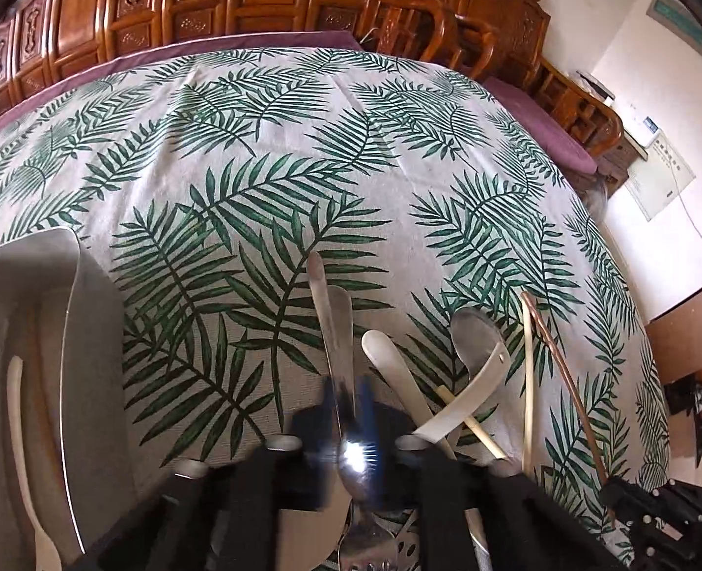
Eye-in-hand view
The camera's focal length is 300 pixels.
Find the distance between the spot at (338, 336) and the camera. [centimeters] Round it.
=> About 15 centimeters from the camera.
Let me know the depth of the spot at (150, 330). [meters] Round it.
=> It's about 0.13 meters away.
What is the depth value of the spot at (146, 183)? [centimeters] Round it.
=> 17 centimeters from the camera.
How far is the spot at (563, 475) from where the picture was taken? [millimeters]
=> 136 millimeters, roughly.
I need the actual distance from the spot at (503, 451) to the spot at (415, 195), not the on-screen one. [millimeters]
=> That's roughly 188 millimeters.
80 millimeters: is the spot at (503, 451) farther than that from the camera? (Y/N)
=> Y
